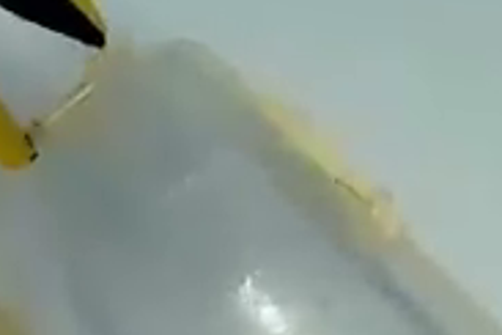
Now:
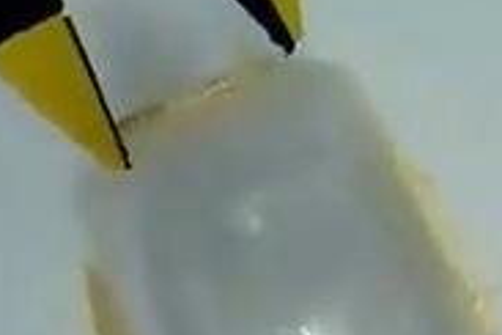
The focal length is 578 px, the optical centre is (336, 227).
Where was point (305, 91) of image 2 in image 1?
[160, 68]
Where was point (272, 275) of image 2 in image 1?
[176, 250]
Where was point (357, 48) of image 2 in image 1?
[212, 20]
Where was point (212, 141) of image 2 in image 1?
[93, 146]
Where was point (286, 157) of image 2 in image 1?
[165, 138]
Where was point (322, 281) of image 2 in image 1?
[225, 240]
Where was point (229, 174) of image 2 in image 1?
[115, 170]
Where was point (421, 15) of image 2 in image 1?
out of view
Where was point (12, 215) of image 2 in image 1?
out of view
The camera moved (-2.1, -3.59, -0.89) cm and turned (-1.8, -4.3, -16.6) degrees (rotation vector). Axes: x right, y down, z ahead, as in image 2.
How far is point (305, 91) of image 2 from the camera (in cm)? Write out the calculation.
Match in image 1: (160, 68)
Lens distortion: too large to triangulate
Depth by eye ≈ 29.2 cm
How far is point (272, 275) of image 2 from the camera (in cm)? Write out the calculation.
Match in image 1: (176, 250)
Lens distortion: small
Corrected for the turn = (176, 250) rotated by (1.8, 4.3, 16.6) degrees = (224, 192)
Shift in y = 192 - 275 = -83 px
Pixels from centre = 192 - 227 = -35 px
Depth = (focal length * move down - pixels from centre * move ahead) / shift = (578 * (-3.59) - (-35) * (-0.89)) / (-83) = (-2075.02 - 31.15) / (-83) = -2106.17 / (-83) = 25.4 cm
